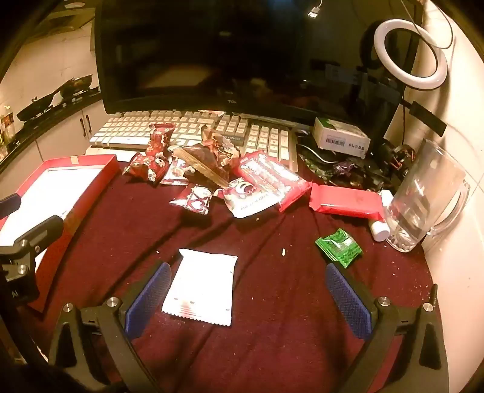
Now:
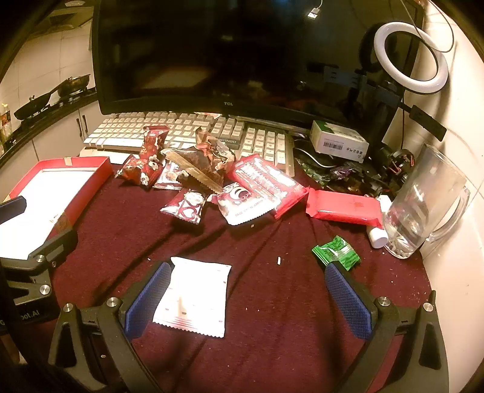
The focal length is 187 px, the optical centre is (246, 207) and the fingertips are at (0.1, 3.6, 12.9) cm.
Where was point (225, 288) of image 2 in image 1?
[232, 279]
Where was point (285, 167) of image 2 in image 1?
[289, 163]
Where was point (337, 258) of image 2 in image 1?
[339, 251]
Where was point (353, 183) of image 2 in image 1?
[355, 178]
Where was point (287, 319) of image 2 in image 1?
[291, 309]
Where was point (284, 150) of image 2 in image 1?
[288, 146]
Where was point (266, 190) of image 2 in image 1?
[270, 185]
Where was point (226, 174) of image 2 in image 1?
[232, 169]
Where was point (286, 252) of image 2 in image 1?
[290, 244]
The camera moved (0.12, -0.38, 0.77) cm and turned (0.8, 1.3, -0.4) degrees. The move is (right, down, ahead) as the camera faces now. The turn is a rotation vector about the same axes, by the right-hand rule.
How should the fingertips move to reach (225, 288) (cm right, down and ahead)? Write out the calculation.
Match in image 1: (232, 279)
Lens distortion: small
Without the rotation = (232, 279) rotated by (-0.8, -1.3, 0.4) degrees = (227, 282)
Shift in y = 282 − 288 = -6 px, too small to triangulate
Depth ≈ 15.1 cm
Right of the camera ≈ -1.8 cm
Down from the camera ≈ 7.1 cm
From the fingertips = (right, down, depth) − fingertips = (-1.8, 7.1, 15.1) − (0.1, 3.6, 12.9) = (-1.9, 3.5, 2.2) cm
Would the fingertips close on that exact spot? no
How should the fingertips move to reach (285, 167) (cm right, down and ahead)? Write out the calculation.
Match in image 1: (289, 163)
Lens distortion: small
Without the rotation = (289, 163) rotated by (-0.8, -1.3, 0.4) degrees = (285, 166)
Shift in y = 166 − 167 = -1 px, too small to triangulate
Depth ≈ 28.0 cm
Right of the camera ≈ 6.1 cm
Down from the camera ≈ -6.2 cm
From the fingertips = (right, down, depth) − fingertips = (6.1, -6.2, 28.0) − (0.1, 3.6, 12.9) = (6.0, -9.8, 15.1) cm
Would the fingertips close on that exact spot? no
